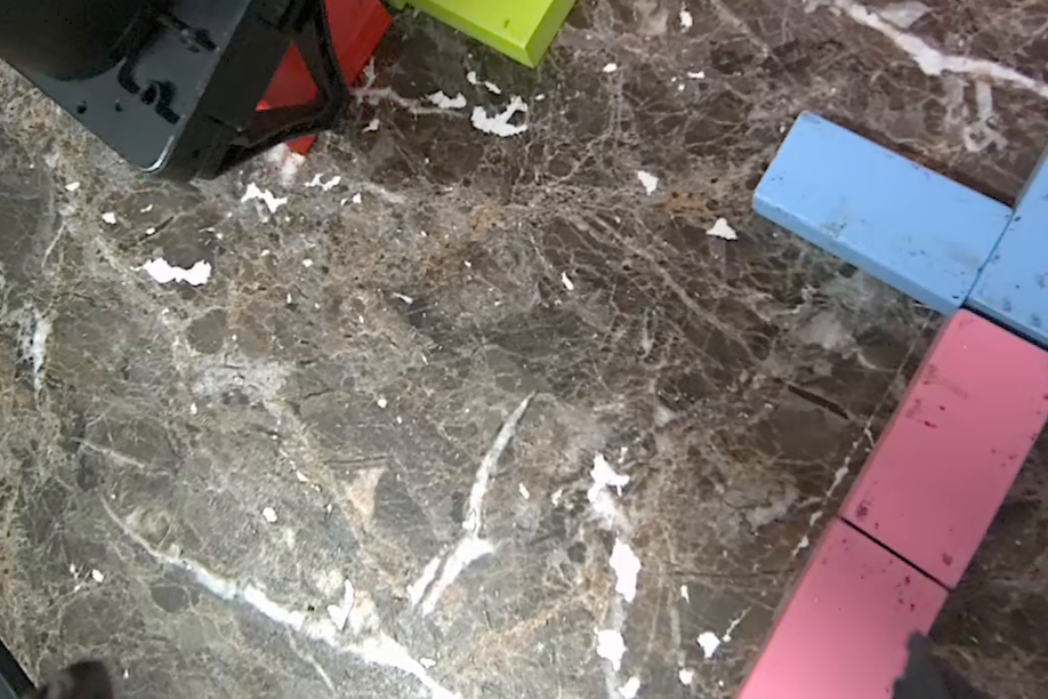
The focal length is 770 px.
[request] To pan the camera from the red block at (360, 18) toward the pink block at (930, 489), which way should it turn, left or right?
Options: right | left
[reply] right
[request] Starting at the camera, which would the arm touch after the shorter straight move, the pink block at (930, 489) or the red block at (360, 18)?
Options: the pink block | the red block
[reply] the pink block
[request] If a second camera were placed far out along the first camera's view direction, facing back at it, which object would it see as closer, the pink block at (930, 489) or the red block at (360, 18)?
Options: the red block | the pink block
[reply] the red block
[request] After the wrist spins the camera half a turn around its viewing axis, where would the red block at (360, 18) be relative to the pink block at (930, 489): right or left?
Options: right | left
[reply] right
